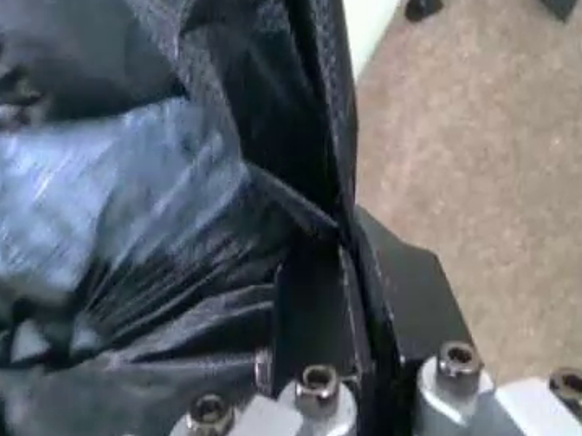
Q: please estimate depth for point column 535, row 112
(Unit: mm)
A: Roughly 489 mm.
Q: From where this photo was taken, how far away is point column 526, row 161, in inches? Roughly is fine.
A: Roughly 19 in.
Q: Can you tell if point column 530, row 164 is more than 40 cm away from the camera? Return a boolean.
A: True
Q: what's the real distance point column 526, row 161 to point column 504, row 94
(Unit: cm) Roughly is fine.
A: Roughly 6 cm.
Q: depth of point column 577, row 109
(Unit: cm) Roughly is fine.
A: Roughly 47 cm.
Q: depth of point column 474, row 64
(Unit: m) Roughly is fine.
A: Roughly 0.54 m.
